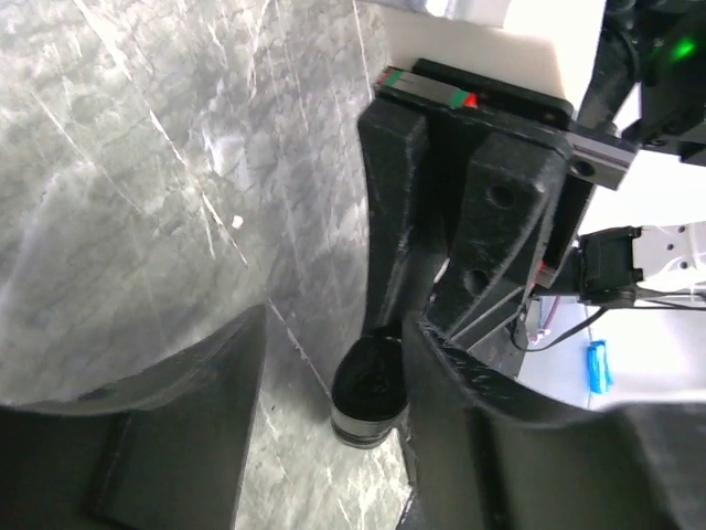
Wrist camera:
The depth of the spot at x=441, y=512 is 3.5 inches.
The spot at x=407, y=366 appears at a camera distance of 5.5 inches.
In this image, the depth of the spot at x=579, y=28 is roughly 4.1 inches.
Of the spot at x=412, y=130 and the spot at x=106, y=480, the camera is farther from the spot at x=412, y=130.
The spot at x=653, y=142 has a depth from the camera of 7.3 inches.
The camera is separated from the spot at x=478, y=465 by 2.5 inches.
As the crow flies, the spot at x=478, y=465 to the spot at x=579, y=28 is 4.0 inches.
